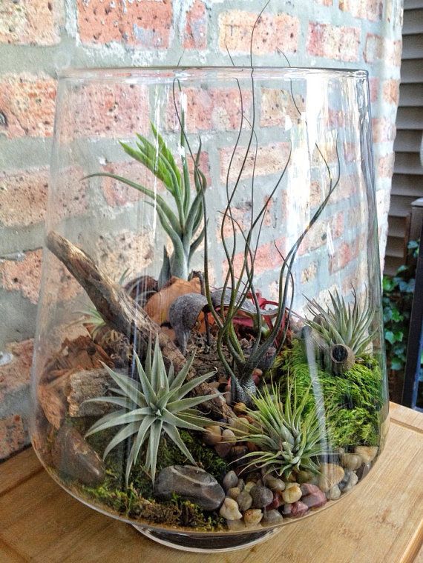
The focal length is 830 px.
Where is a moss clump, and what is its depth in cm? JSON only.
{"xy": [338, 396], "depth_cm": 62.6}
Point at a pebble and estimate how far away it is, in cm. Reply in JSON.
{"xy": [189, 486], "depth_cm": 58.7}
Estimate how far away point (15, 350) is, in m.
0.803
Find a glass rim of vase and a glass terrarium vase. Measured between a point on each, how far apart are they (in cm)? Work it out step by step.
Glass rim of vase: at (202, 72), depth ≈ 57.3 cm
Glass terrarium vase: at (210, 301), depth ≈ 61.7 cm
Difference across the image ≈ 16.0 cm
Depth difference = 61.7 − 57.3 = 4.4 cm
Straight-line distance = √(difference across the image² + depth difference²) = √(16.0² + 4.4²) = 16.6 cm
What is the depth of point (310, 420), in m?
0.609
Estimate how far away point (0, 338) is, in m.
0.785
